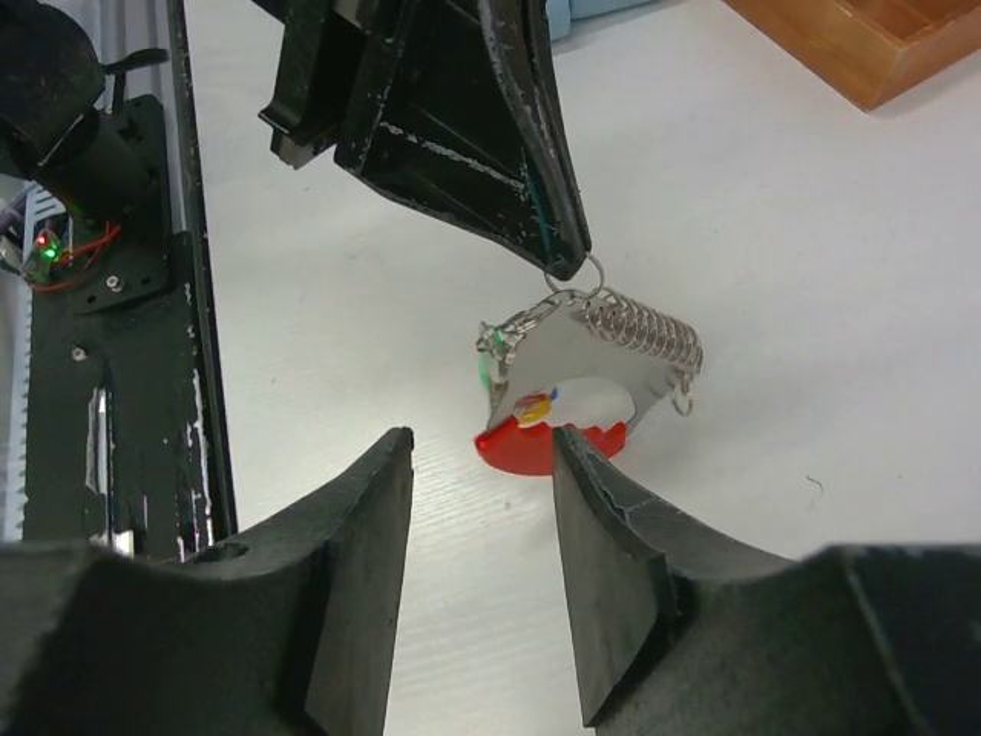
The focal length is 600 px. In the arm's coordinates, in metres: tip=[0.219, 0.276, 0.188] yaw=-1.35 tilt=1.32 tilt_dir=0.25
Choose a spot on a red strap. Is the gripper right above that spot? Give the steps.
Red strap: at (512, 448)
Spot straight below the gripper: (525, 543)
Gap right in the image ≈ 0.000 m
Gap up in the image ≈ 0.027 m
Image right, in the arm's axes = (cos(yaw), sin(yaw)) = (cos(-1.35), sin(-1.35)) = (0.219, -0.976)
Image up, in the arm's axes = (-sin(yaw), cos(yaw)) = (0.976, 0.219)
Move = gap right × image right + gap up × image up = 0.000 × (0.219, -0.976) + 0.027 × (0.976, 0.219) = (0.026, 0.006) m
New position = tip + move = (0.219, 0.276) + (0.026, 0.006) = (0.245, 0.282) m
Distance to move = √(0.026² + 0.006²) = 0.027 m
Lined up (within 0.02 m)? 0.027 ≥ 0.02, so no
